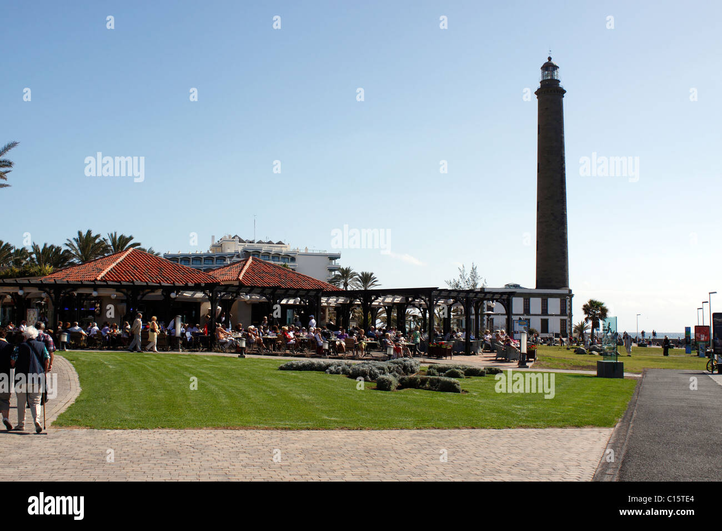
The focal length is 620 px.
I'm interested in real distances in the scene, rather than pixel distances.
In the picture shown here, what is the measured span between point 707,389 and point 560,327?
59.0 metres

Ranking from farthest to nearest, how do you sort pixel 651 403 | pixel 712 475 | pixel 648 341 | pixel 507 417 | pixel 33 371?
pixel 648 341 > pixel 651 403 > pixel 507 417 > pixel 33 371 > pixel 712 475

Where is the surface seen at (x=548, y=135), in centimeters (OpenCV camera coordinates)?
(1904, -1323, 6262)

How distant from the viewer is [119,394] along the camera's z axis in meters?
12.2

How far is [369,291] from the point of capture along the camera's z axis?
30734 mm

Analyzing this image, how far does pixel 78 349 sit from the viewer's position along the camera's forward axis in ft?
79.7

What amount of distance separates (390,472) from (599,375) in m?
15.4

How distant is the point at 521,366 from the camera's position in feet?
73.3

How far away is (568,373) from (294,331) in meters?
11.8

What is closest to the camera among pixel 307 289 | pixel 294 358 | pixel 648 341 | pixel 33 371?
pixel 33 371

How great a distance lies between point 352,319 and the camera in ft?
220

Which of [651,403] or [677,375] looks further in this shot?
[677,375]

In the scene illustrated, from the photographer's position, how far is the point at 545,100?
6359 centimetres

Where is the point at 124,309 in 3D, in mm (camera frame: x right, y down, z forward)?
(-12453, 2321, 32406)

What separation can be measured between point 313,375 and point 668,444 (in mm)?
9559

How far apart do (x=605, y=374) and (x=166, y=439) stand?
16083mm

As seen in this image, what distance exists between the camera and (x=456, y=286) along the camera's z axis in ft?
198

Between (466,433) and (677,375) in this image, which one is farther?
(677,375)

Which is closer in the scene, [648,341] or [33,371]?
[33,371]

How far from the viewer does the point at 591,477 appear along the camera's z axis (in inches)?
271

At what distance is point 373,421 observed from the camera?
1027cm

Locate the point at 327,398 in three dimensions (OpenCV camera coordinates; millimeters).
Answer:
(-687, 2721, 12609)

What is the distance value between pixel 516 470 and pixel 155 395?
778 cm
